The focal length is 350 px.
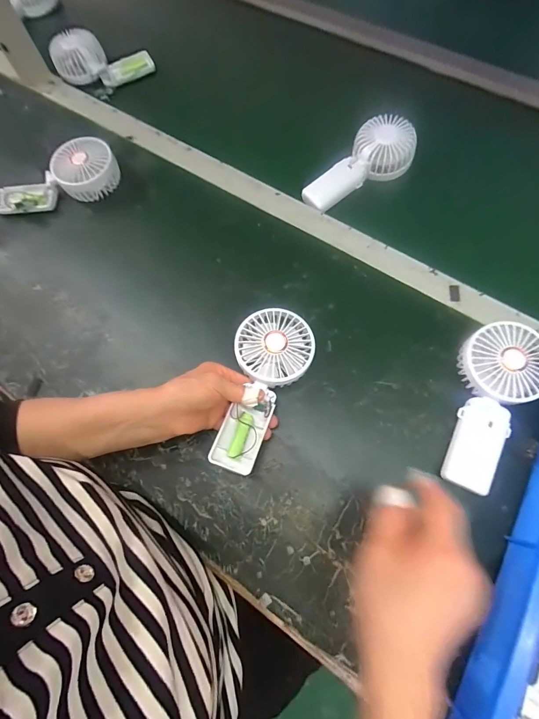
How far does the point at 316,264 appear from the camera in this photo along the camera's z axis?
0.462 metres

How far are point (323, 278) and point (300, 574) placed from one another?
0.339 meters

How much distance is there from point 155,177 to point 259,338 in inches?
14.02

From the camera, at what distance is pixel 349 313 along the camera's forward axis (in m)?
0.440

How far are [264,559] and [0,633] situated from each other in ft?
0.746

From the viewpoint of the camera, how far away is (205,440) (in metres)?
0.394

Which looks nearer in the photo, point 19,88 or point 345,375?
point 345,375

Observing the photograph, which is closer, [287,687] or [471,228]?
[287,687]

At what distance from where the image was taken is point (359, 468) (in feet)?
1.237

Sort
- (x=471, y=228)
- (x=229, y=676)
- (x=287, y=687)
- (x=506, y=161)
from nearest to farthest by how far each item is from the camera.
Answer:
(x=229, y=676) < (x=287, y=687) < (x=506, y=161) < (x=471, y=228)

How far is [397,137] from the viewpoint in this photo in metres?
0.495

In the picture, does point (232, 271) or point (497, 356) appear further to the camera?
point (232, 271)

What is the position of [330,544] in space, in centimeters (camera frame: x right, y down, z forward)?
(6.2, 18.8, 35.4)

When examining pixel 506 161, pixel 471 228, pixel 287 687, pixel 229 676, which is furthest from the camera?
pixel 471 228

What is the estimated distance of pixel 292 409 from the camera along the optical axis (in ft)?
1.320

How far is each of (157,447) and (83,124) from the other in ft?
2.061

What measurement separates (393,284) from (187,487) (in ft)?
1.150

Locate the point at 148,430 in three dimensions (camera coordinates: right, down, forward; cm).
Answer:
(-11.9, 6.9, 34.3)

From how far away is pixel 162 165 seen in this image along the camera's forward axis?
56.2 cm

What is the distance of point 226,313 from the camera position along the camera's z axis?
1.504ft

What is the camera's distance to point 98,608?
215mm

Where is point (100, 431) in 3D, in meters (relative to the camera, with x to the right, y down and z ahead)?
(-0.166, 0.071, 0.344)

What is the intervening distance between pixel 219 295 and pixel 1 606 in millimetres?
361
